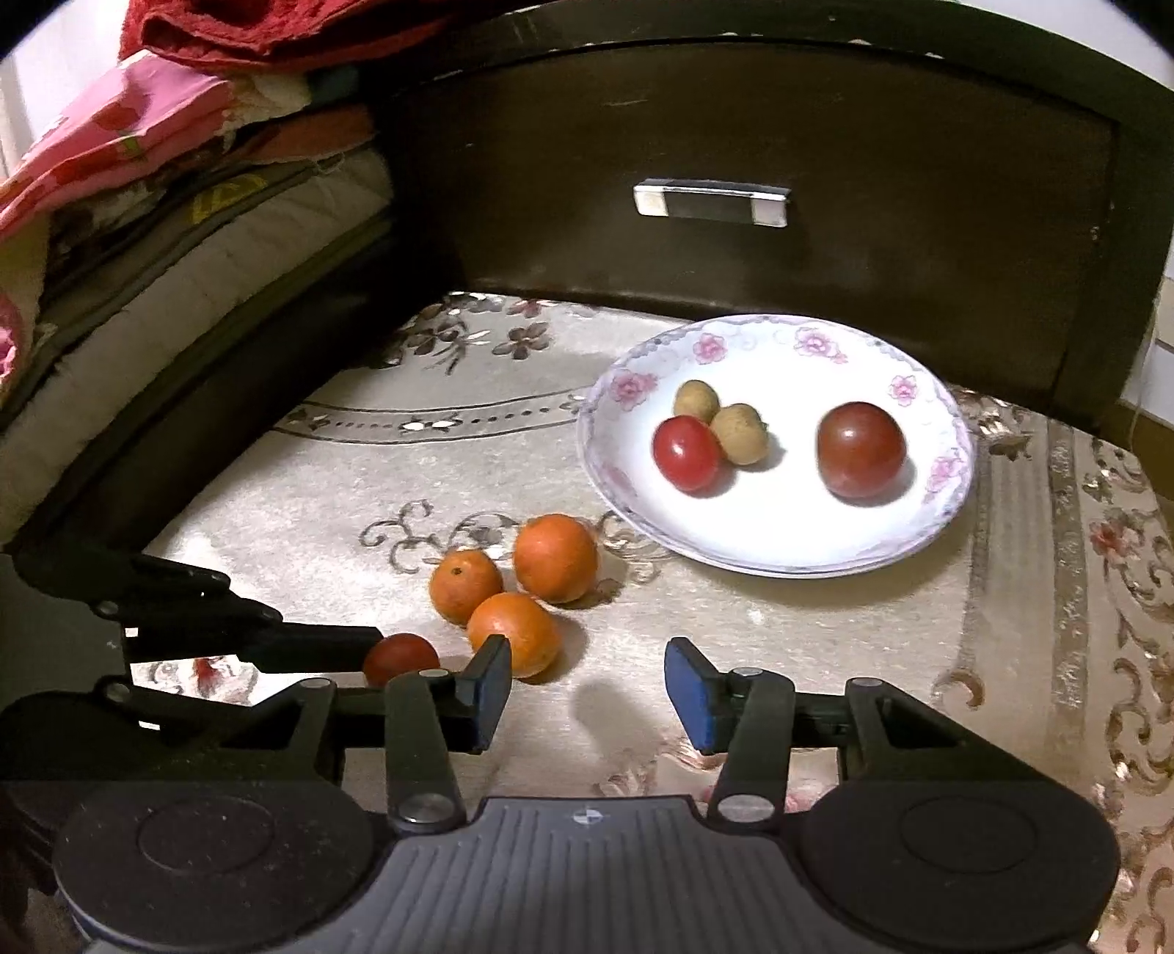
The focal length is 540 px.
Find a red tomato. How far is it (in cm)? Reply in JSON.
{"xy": [687, 452], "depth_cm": 22.7}
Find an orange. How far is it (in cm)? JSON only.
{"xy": [556, 558], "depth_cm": 20.0}
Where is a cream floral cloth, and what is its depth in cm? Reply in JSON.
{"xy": [1033, 624], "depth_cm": 16.4}
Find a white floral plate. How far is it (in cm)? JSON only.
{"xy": [772, 521], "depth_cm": 22.1}
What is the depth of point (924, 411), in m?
0.222
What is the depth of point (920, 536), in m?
0.170
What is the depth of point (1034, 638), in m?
0.160
